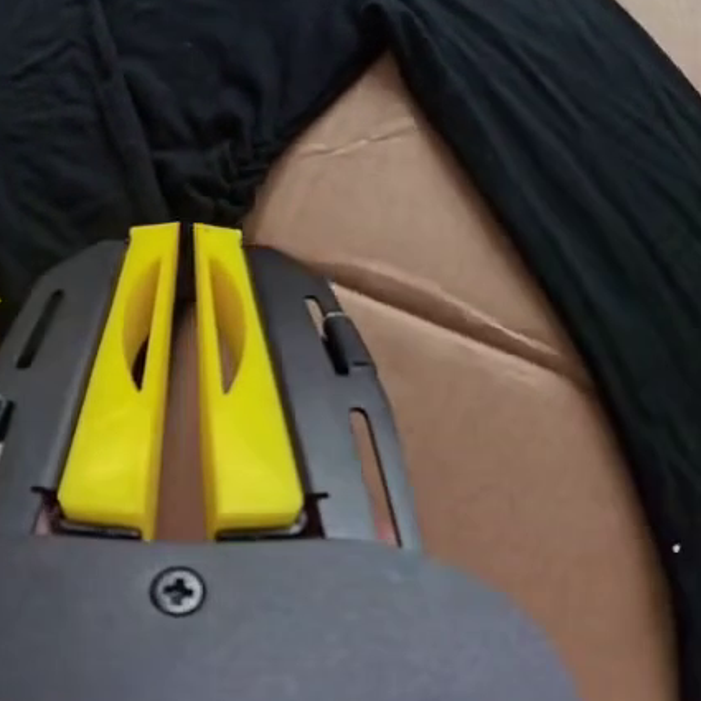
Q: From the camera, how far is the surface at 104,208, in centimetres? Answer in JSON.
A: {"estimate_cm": 27.7}
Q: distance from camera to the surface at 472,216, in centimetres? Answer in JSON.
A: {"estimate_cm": 27.6}
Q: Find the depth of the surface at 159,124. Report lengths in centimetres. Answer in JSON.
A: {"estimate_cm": 29.2}
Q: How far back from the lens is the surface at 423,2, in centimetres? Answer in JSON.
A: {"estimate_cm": 29.2}
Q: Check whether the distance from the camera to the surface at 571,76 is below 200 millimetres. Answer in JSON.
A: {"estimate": false}
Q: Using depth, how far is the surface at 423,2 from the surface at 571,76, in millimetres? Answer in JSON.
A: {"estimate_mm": 123}
